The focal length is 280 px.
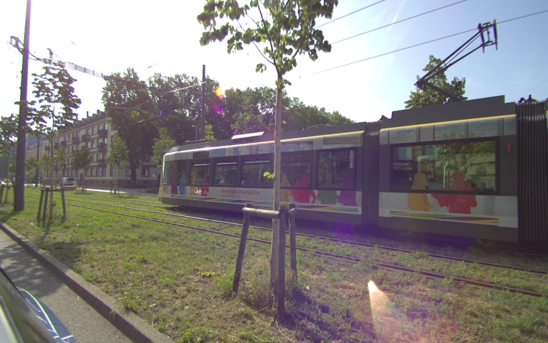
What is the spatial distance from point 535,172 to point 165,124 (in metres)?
54.1

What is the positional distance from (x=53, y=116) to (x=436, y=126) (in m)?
12.0

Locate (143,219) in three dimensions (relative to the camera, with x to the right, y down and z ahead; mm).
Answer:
(-4996, 1890, 11238)

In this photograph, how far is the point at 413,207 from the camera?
7.34 meters

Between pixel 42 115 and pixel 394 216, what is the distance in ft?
37.9

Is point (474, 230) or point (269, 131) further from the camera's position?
point (269, 131)

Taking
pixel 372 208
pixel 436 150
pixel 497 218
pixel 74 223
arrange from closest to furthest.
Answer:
1. pixel 497 218
2. pixel 436 150
3. pixel 372 208
4. pixel 74 223

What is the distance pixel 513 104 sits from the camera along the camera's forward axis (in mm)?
6295

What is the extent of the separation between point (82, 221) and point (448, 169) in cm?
1137

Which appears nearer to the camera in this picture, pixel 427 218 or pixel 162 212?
pixel 427 218

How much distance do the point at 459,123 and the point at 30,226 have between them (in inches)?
470

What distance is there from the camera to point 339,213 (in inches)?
338

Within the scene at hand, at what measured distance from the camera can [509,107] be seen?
6.33 meters

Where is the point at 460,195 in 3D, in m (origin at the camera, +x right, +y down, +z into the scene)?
(4.46, 0.55, 6.65)

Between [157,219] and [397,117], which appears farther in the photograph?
[157,219]

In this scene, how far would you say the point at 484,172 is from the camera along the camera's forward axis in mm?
6486

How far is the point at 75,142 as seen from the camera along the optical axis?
240 feet

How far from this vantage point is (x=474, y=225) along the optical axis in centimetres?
644

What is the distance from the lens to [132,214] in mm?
13280

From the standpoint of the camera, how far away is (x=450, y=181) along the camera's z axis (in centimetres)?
682

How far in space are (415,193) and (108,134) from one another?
66.1 meters

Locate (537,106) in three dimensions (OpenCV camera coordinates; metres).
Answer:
(5.68, -1.32, 6.04)

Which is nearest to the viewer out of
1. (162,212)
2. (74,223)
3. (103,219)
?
(74,223)
